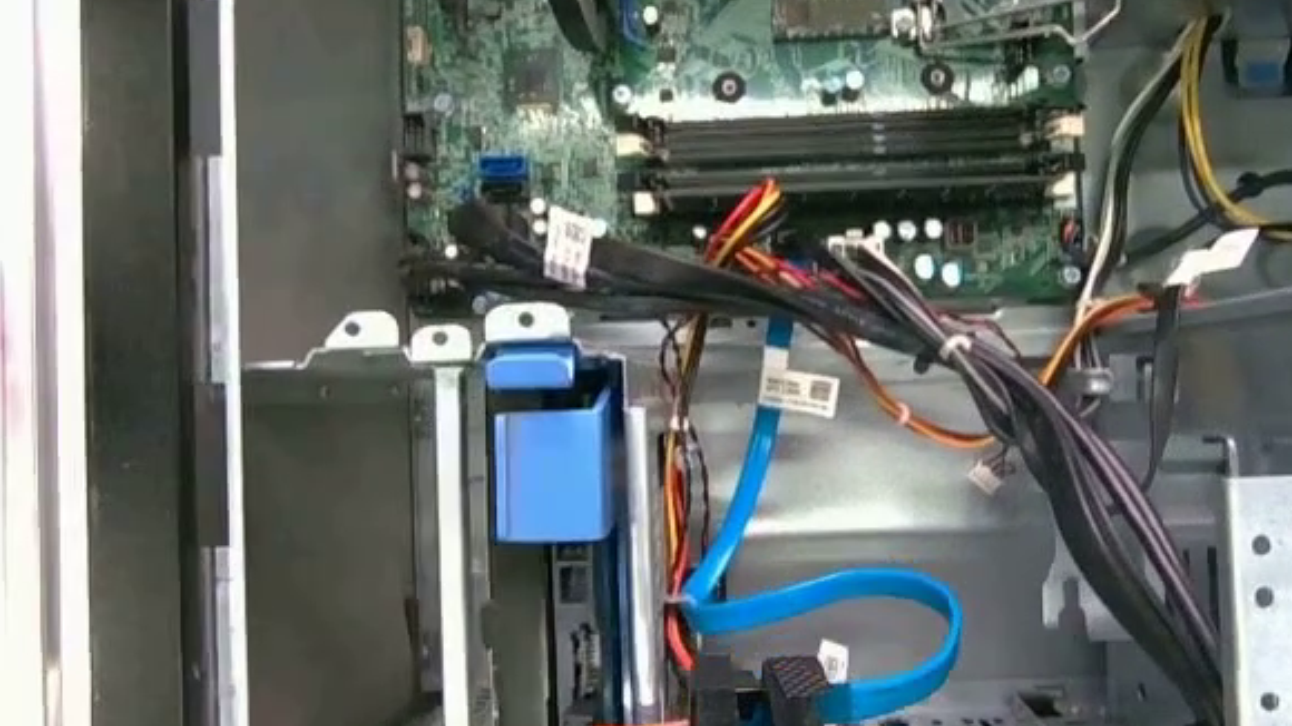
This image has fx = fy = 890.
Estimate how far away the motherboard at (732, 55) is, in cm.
32.0
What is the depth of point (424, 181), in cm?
32.0
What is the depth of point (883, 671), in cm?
32.8
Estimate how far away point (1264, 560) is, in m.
0.167
